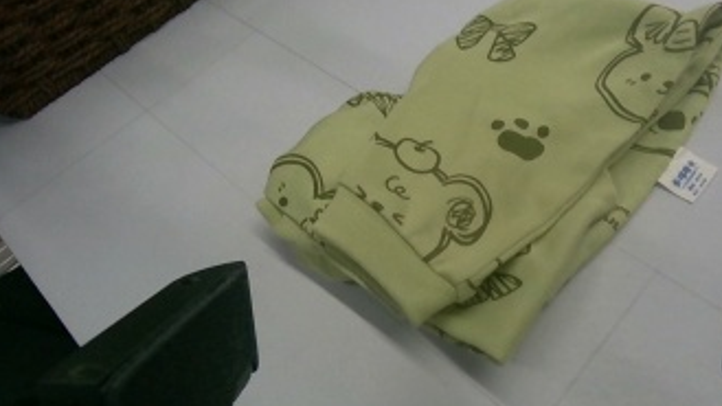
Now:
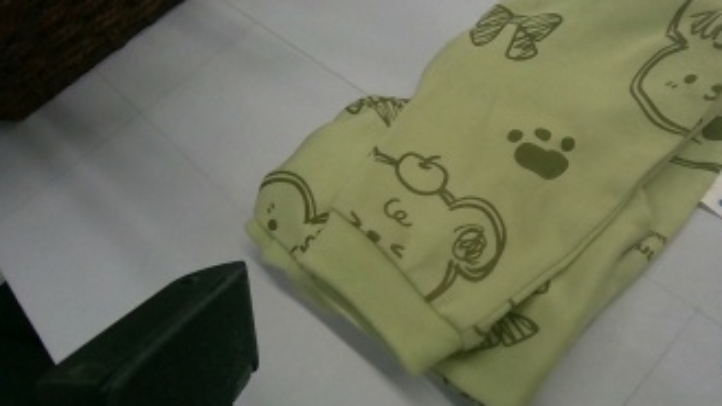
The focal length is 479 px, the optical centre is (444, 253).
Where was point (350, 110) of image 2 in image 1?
[350, 103]
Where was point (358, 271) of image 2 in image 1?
[364, 236]
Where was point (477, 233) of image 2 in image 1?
[467, 205]
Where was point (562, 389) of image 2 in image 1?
[543, 340]
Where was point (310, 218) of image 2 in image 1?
[318, 194]
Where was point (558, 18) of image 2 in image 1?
[532, 26]
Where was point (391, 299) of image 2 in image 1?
[394, 259]
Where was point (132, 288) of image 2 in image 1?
[145, 266]
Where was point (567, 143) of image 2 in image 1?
[542, 131]
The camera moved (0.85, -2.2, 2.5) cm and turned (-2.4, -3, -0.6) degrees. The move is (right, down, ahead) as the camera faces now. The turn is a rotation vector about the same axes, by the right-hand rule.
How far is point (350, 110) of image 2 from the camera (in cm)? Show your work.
Same point in image 1: (350, 103)
Lens distortion: small
Corrected for the turn = (350, 103) rotated by (2.4, 3, 0.6) degrees = (376, 81)
Parallax in y = 81 - 110 = -29 px
Pixels from centre = 81 - 253 = -172 px
Depth = (focal length · move down - pixels from centre · move ahead) / parallax = (479 · (-2.2) - (-172) · 2.5) / (-29) = (-1053.8 - (-430)) / (-29) = -623.8 / (-29) = 21.5 cm
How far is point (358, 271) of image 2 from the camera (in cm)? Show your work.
Same point in image 1: (364, 236)
Lens distortion: small
Corrected for the turn = (364, 236) rotated by (2.4, 3, 0.6) degrees = (390, 215)
Parallax in y = 215 - 271 = -56 px
Pixels from centre = 215 - 253 = -38 px
Depth = (focal length · move down - pixels from centre · move ahead) / parallax = (479 · (-2.2) - (-38) · 2.5) / (-56) = (-1053.8 - (-95)) / (-56) = -958.8 / (-56) = 17.1 cm
